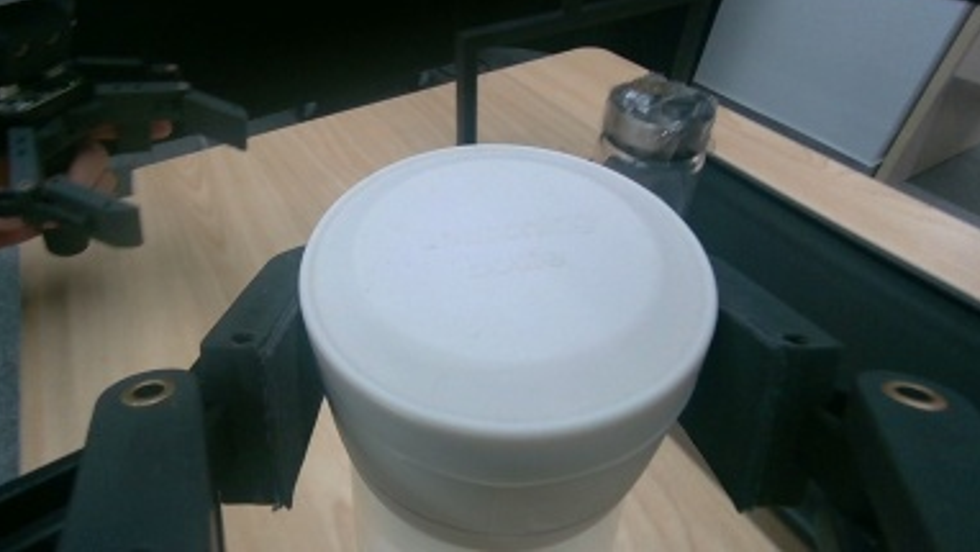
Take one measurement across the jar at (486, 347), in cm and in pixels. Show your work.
Physical span ≈ 4.8 cm
Edge pixels: (314, 347), (706, 347)
Apparent span = 706 - 314 = 392 px
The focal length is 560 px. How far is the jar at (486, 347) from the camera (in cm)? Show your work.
Distance = focal length · physical span / apparent span = 560 · 4.8 / 392 = 6.9 cm
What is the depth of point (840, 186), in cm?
47.7
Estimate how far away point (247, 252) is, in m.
0.439
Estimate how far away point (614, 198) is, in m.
0.087
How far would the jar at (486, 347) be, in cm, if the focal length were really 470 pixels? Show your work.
Distance = focal length · physical span / apparent span = 470 · 4.8 / 392 = 5.8 cm
